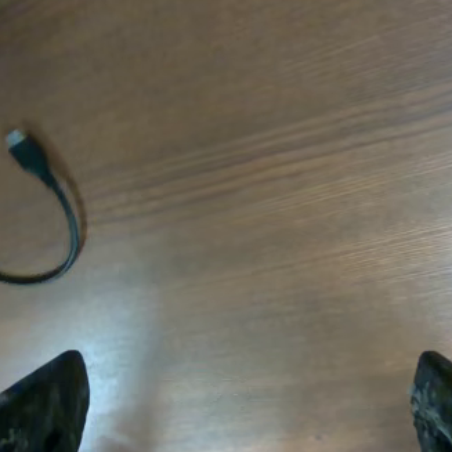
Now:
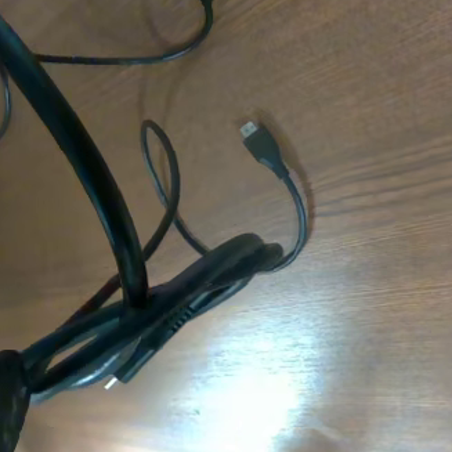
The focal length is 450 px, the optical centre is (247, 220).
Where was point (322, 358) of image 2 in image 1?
[105, 363]
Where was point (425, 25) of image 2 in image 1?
[170, 54]
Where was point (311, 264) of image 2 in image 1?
[87, 272]
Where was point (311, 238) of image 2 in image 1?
[85, 246]
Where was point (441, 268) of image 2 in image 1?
[200, 269]
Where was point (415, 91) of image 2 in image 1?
[166, 111]
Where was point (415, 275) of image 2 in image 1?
[179, 276]
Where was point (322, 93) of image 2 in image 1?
[86, 107]
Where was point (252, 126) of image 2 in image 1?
[18, 136]
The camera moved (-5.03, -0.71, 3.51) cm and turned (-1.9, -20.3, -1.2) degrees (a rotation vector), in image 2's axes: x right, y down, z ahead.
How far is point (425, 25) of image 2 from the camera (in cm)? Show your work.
In image 1: (170, 54)
Lens distortion: small
Without the rotation = (170, 54) rotated by (1.9, 20.3, 1.2) degrees = (335, 36)
Disparity in x = 335 - 425 = -90 px
Pixels from centre = 335 - 247 = 88 px
Depth = (focal length × move right - pixels from centre × move ahead) / disparity = (450 × (-5.03) - 88 × 3.51) / (-90) = (-2263.5 - 308.88) / (-90) = -2572.38 / (-90) = 28.6 cm
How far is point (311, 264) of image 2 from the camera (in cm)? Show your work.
In image 1: (87, 272)
Lens distortion: small
Without the rotation = (87, 272) rotated by (1.9, 20.3, 1.2) degrees = (252, 253)
Disparity in x = 252 - 311 = -59 px
Pixels from centre = 252 - 247 = 5 px
Depth = (focal length × move right - pixels from centre × move ahead) / disparity = (450 × (-5.03) - 5 × 3.51) / (-59) = (-2263.5 - 17.55) / (-59) = -2281.05 / (-59) = 38.7 cm
